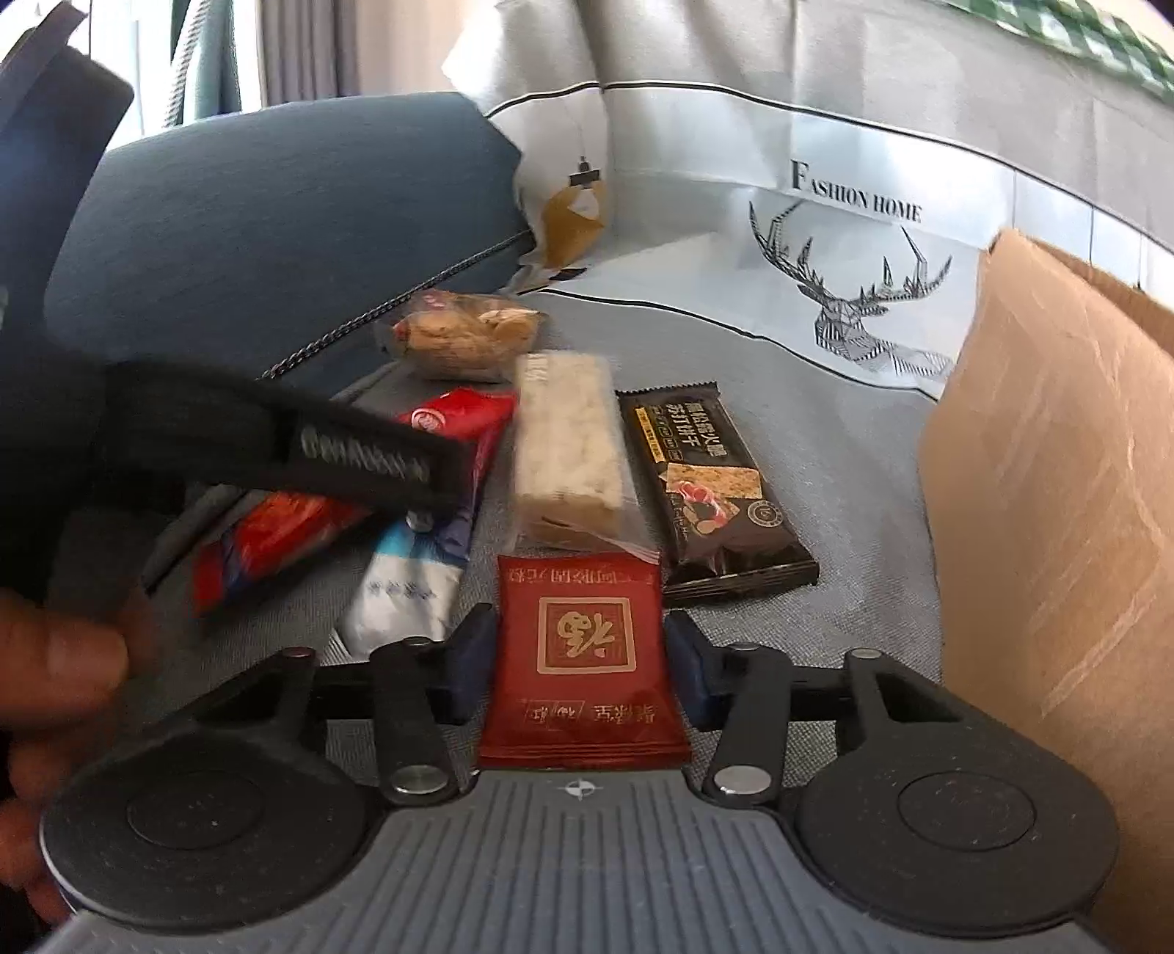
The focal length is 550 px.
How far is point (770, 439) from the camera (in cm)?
24.6
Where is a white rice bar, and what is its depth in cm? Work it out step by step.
Pixel: (569, 455)
Opposite edges: (515, 448), (623, 452)
Apparent size = √((623 - 515)² + (452 - 448)²) = 108 px
Physical size ≈ 4.0 cm
Depth = focal length × physical size / apparent size = 550 × 4.0 / 108 = 20.4 cm
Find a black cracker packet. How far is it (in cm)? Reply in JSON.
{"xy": [727, 528], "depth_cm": 18.7}
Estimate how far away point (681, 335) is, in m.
0.32
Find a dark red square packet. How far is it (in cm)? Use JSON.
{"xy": [580, 684], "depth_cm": 11.2}
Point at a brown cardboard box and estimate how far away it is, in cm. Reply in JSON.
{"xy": [1049, 435], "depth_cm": 11.8}
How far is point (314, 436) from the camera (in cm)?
9.4
